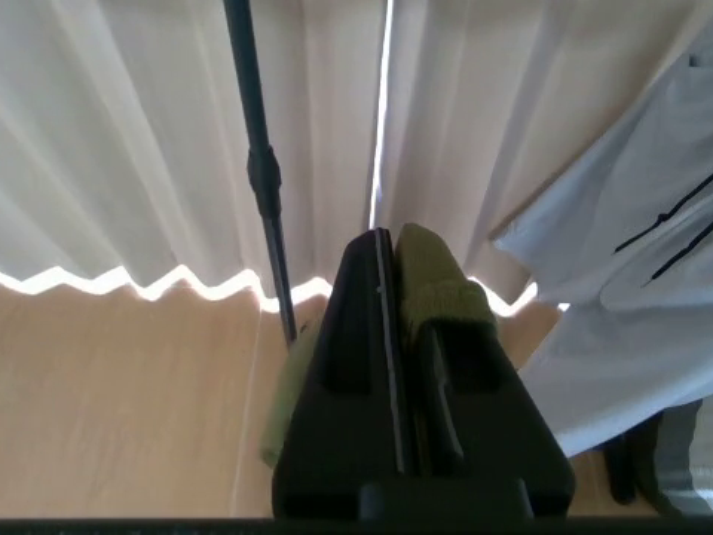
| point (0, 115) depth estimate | 0.807 metres. |
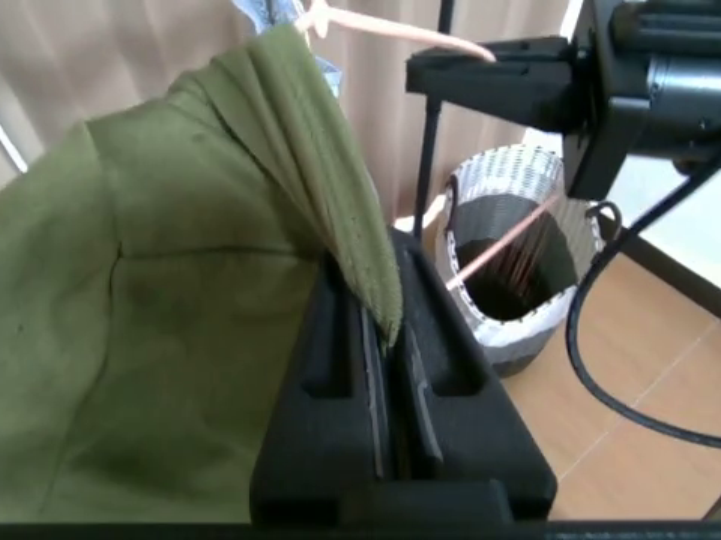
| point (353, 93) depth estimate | 1.020 metres. |
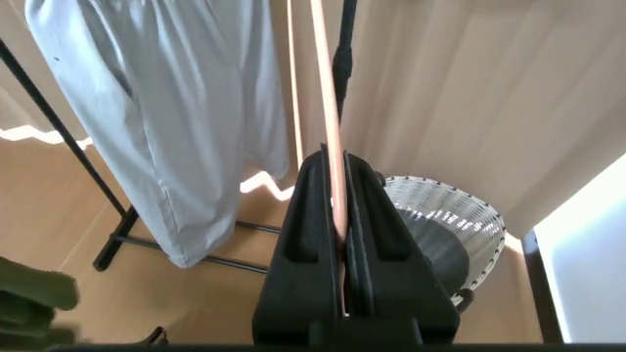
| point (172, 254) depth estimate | 0.816 metres. |
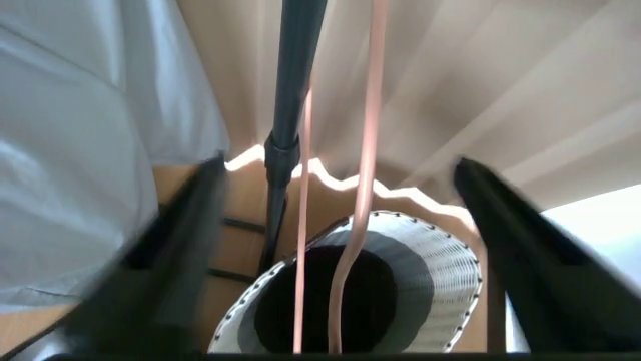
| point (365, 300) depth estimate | 0.975 metres. |
